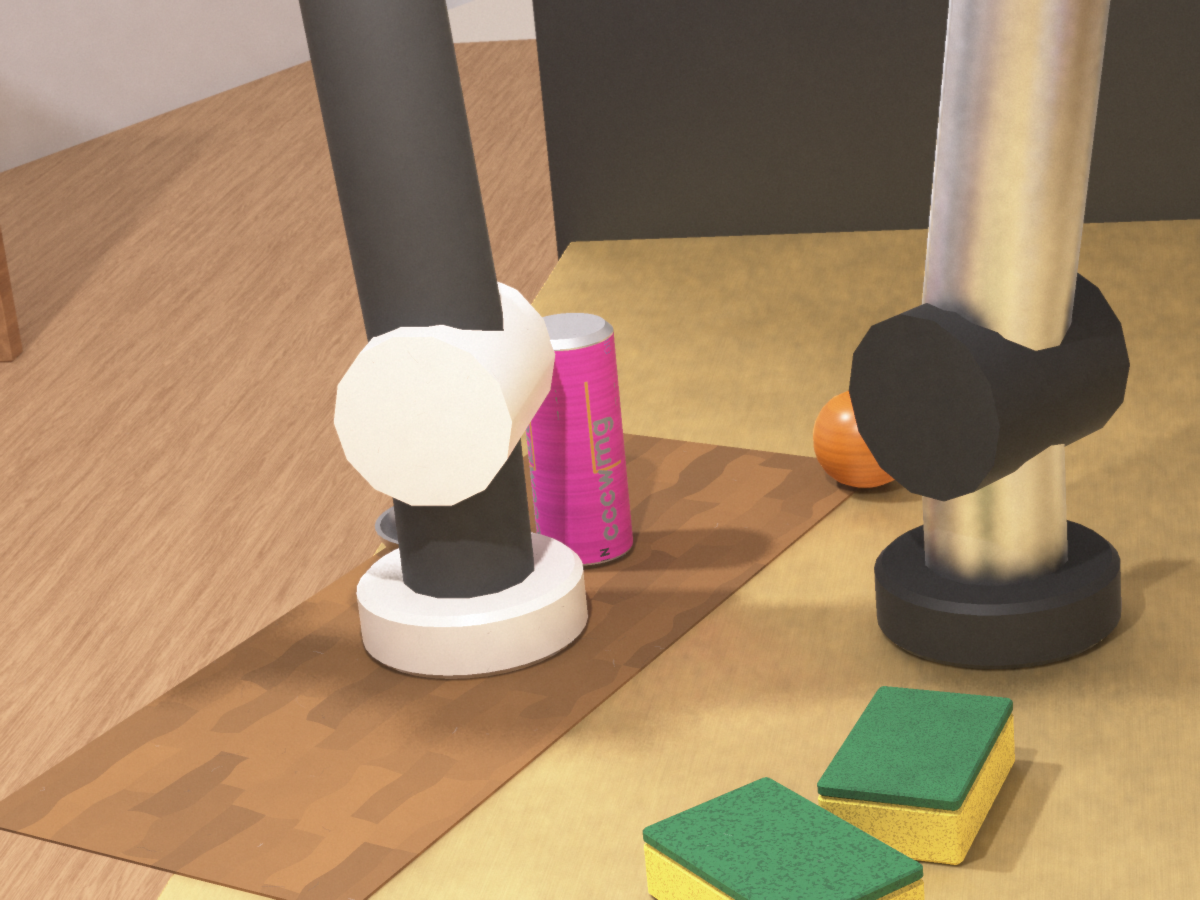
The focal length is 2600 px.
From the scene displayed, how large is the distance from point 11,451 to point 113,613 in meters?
0.636

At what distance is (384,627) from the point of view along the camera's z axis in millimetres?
1325

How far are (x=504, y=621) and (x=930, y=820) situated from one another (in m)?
0.286

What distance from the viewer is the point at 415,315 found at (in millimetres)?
1274

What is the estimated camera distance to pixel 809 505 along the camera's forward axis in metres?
1.492

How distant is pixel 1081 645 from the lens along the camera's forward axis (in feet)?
4.202

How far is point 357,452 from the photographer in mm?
1292

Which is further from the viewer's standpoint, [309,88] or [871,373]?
[309,88]

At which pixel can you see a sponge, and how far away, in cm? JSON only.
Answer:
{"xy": [922, 770], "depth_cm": 112.3}

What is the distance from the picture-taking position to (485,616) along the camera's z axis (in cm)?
130.8

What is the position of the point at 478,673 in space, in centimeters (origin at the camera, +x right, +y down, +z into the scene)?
(-6.1, 11.3, 131.5)

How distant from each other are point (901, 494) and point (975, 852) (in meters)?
0.408

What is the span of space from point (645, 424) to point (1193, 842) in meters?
0.607

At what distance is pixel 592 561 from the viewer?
143.0cm

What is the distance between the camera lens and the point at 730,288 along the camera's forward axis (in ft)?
6.203

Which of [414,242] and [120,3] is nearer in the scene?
[414,242]

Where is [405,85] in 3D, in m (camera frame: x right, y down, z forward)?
(-0.092, -0.173, 1.237)
